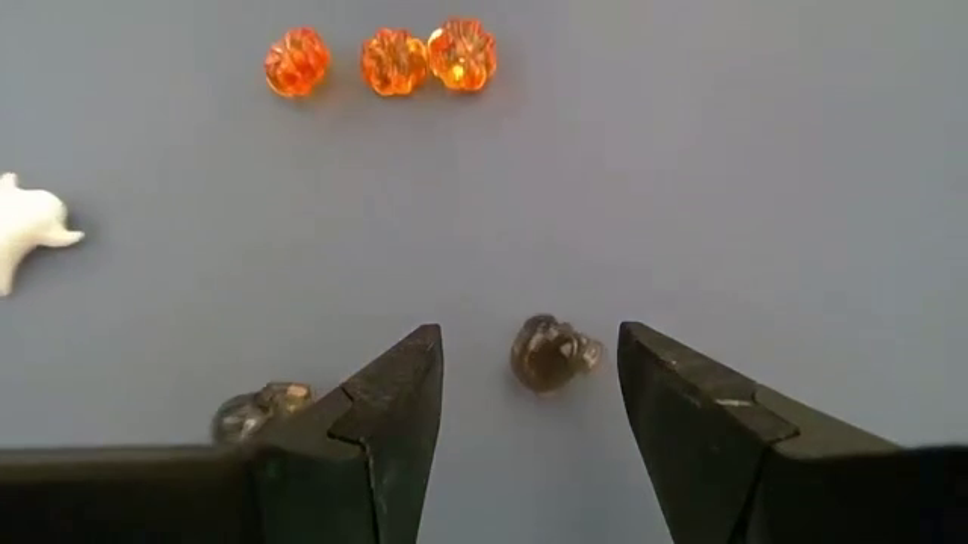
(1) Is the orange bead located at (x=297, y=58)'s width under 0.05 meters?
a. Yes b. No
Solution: a.
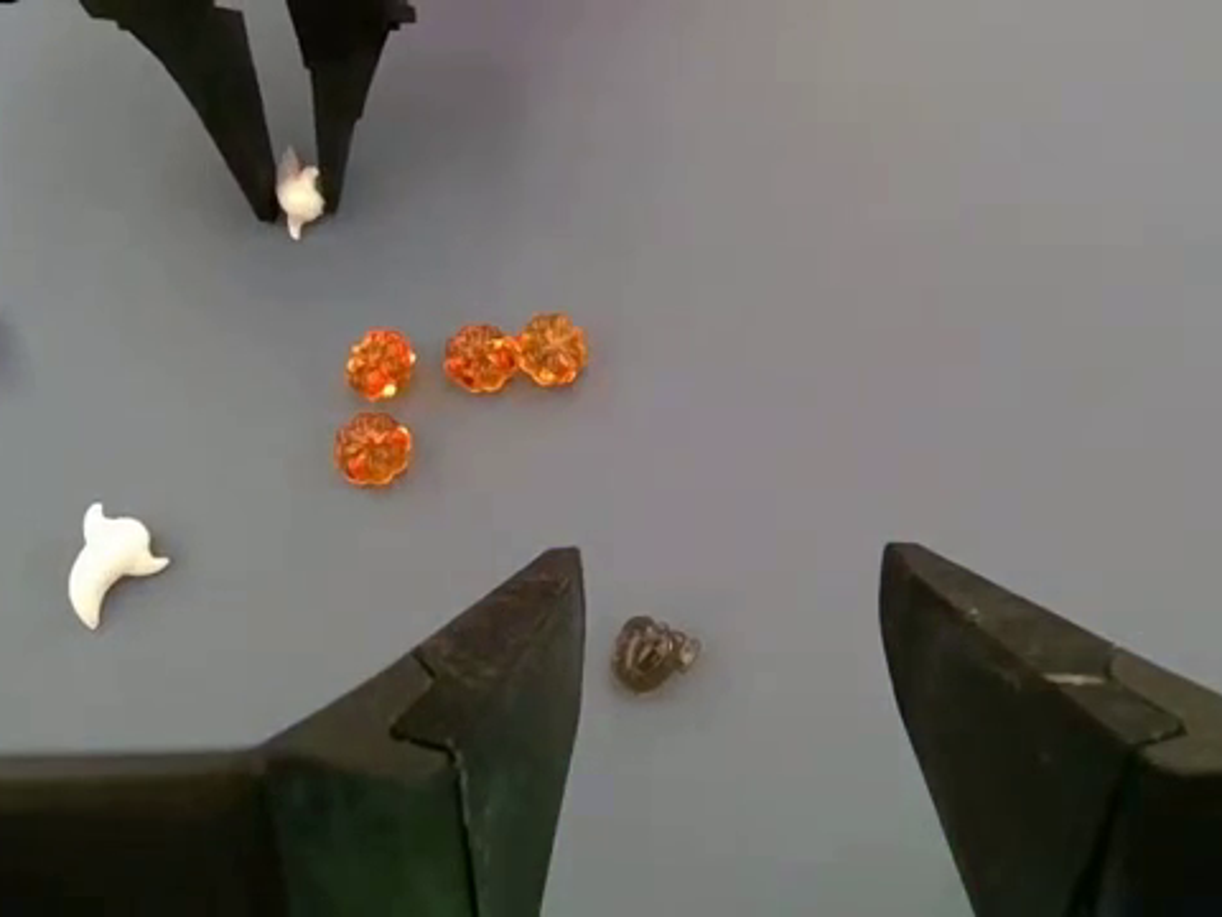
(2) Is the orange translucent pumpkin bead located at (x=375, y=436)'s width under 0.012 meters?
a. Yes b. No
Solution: b.
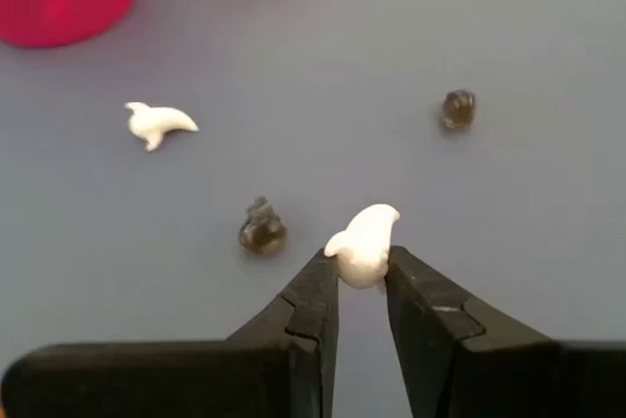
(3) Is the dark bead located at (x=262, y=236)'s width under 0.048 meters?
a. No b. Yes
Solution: b.
